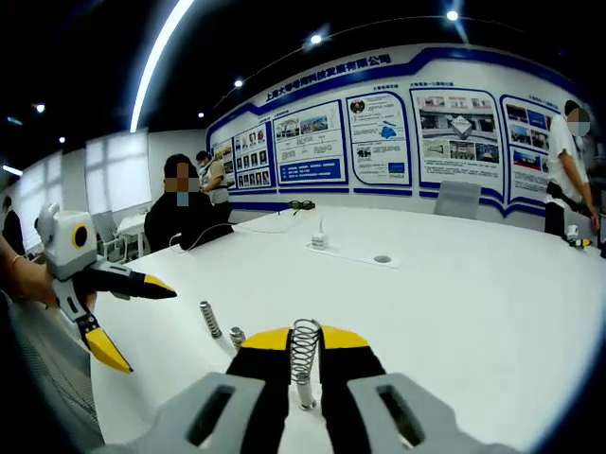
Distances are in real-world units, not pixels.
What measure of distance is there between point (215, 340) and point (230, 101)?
430.9cm

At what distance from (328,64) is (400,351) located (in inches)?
113.09

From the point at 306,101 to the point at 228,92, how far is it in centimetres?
200.5

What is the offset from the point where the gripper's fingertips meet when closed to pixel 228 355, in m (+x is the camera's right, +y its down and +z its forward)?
(-0.102, 0.091, 0.077)

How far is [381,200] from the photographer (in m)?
2.117

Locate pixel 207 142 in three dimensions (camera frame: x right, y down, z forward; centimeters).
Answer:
(-242.7, -225.1, 409.2)

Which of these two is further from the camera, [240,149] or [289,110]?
[240,149]

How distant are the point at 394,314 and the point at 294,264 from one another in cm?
25.9

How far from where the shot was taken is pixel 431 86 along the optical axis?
51.10 inches

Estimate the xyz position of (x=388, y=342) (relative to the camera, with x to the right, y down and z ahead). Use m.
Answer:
(0.102, 0.136, 0.206)

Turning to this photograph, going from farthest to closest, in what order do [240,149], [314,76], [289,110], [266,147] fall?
[240,149] → [266,147] → [289,110] → [314,76]

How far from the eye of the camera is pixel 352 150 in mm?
2129

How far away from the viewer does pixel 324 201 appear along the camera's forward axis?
8.577ft

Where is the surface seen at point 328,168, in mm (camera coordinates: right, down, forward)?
(272, -823, 2418)

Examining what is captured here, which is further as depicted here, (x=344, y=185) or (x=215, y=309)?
(x=344, y=185)

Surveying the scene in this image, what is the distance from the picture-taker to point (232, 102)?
312.6 centimetres

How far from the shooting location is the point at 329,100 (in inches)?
81.40

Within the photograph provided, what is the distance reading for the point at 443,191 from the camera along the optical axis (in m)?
1.393

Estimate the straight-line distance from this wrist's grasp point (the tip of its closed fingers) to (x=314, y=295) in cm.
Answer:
20.9

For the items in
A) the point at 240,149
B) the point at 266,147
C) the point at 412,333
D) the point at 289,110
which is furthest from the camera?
the point at 240,149

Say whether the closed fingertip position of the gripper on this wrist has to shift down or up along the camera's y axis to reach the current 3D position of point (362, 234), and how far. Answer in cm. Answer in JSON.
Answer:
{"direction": "up", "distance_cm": 6.1}

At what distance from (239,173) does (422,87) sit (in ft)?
11.039

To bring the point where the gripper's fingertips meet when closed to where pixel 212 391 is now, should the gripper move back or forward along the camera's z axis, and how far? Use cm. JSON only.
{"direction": "back", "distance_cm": 8.1}

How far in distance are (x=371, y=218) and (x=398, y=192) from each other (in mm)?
1402

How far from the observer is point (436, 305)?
25.3 centimetres

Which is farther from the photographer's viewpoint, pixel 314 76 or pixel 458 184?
pixel 314 76

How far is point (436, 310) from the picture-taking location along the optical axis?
24.0 centimetres
